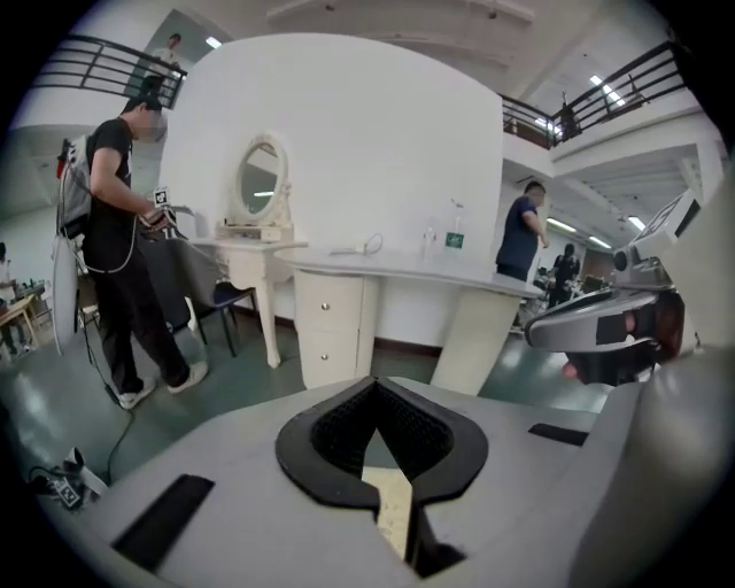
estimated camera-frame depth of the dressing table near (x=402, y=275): 563 mm
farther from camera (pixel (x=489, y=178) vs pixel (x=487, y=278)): pixel (x=489, y=178)
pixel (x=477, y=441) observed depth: 49 mm
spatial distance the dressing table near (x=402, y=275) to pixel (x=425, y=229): 618 mm
